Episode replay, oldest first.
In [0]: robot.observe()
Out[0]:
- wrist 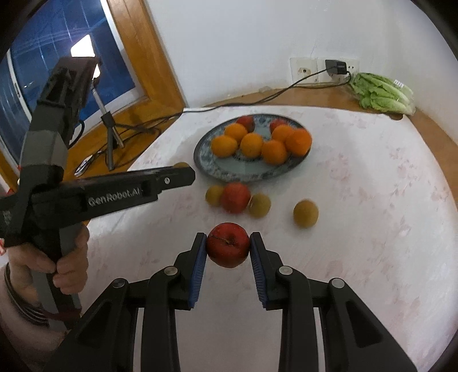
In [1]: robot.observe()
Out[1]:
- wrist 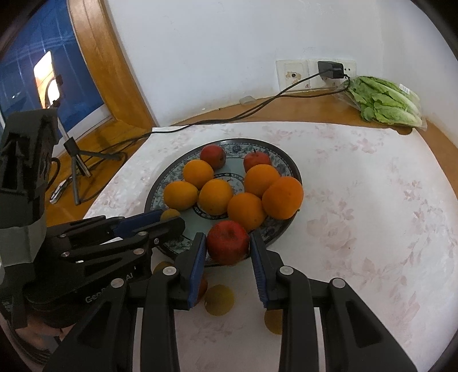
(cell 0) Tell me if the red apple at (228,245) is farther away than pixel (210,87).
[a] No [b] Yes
[a]
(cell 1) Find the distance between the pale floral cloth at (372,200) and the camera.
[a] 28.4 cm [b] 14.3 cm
[b]
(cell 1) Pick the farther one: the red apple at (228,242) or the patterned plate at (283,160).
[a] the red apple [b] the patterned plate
[b]
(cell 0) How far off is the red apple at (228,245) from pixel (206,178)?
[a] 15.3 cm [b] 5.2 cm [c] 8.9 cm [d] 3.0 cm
[a]
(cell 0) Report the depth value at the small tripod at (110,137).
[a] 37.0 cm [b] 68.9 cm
[a]
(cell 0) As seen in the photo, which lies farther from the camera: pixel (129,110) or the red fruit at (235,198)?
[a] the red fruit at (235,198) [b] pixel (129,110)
[b]
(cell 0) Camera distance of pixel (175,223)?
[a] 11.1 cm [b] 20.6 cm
[b]
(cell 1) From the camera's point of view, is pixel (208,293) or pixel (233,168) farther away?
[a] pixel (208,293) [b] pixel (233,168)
[b]
